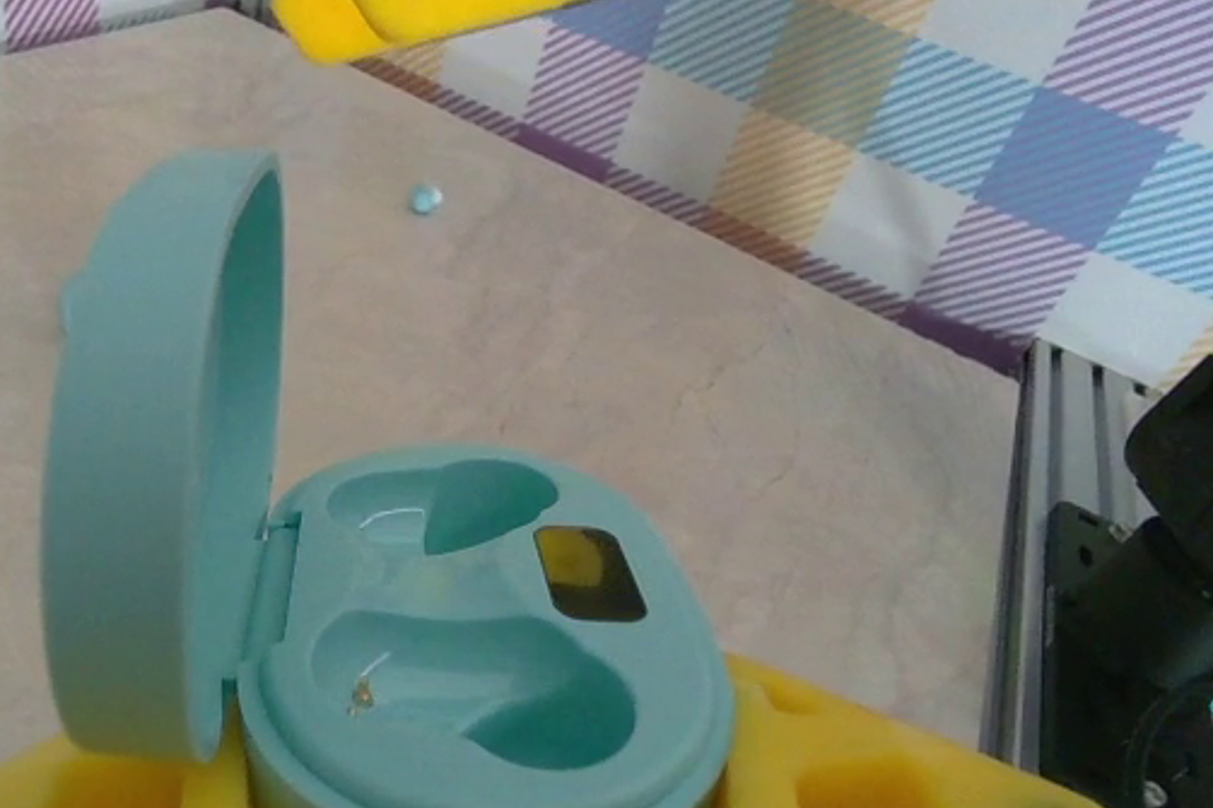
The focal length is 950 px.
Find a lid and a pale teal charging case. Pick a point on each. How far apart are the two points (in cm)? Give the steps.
Lid: pixel (160, 464), depth: about 5.0 cm
Pale teal charging case: pixel (459, 645), depth: about 7.8 cm
Difference in the image plane: about 2.4 cm
Depth difference = 7.8 - 5.0 = 2.8 cm
Total distance = sqrt(difference in the image plane^2 + depth difference^2) = sqrt(2.4^2 + 2.8^2) = 3.7 cm
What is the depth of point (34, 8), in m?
0.70
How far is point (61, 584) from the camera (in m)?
0.05
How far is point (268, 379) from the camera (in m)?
0.10
